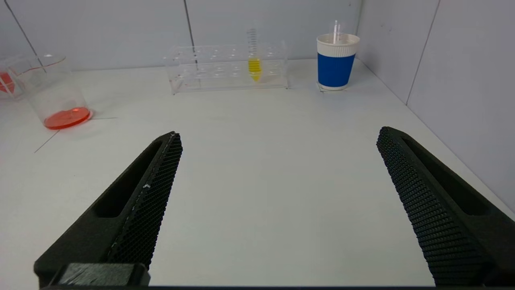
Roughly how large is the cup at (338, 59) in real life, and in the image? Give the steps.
Real size ≈ 10.6 cm
Endpoints: (338, 34), (338, 90)
Size in pixels = 90 - 34 = 56 px
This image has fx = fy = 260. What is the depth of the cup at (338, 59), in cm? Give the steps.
Distance = focal length * real size / size in pixels = 260 * 10.6 / 56 = 49.2 cm
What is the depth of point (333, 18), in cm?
62.0
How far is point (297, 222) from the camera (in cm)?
26.8
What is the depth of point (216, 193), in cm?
30.5
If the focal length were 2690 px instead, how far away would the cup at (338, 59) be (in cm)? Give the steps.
Distance = focal length * real size / size in pixels = 2690 * 10.6 / 56 = 509.2 cm
